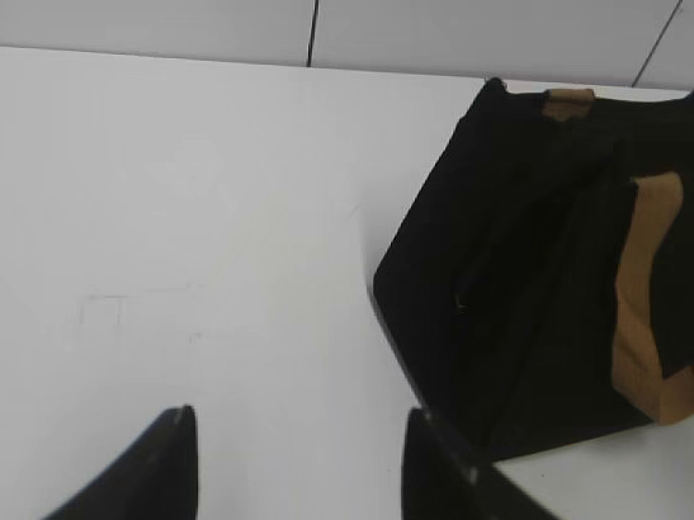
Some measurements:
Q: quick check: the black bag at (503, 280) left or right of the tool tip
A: right
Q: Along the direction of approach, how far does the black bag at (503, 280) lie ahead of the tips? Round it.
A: approximately 9 in
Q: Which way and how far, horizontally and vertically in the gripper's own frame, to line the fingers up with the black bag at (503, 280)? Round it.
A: right by 4 in and down by 2 in
